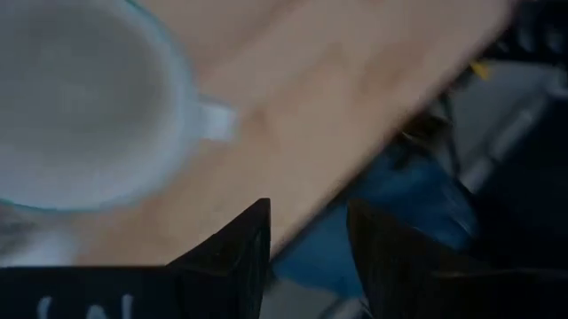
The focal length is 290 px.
> alignment move for the white mug? [inches]
left 5.4 and up 0.7
> Along the gripper's pointing direction, how far is the fingertip plane from the white mug? [inches] Leave out the unit.
4.1
